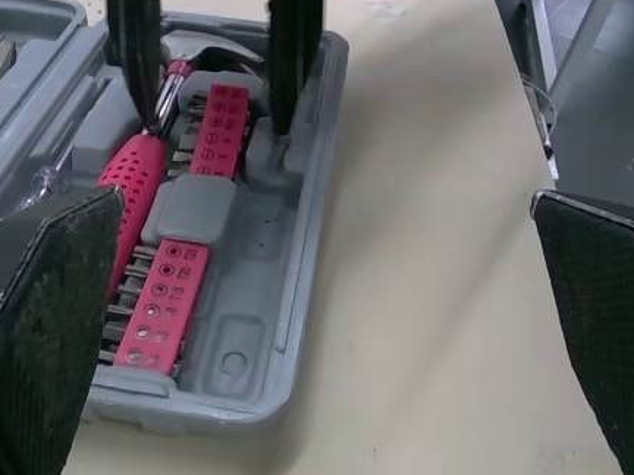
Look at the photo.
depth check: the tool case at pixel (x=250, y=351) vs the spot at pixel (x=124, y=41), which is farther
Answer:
spot at pixel (x=124, y=41)
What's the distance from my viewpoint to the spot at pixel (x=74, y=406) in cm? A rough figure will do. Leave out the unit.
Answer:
8
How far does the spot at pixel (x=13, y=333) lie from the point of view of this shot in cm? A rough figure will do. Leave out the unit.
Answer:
6
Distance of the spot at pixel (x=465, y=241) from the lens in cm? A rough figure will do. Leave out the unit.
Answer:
22
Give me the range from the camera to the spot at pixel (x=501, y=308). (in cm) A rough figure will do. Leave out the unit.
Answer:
20
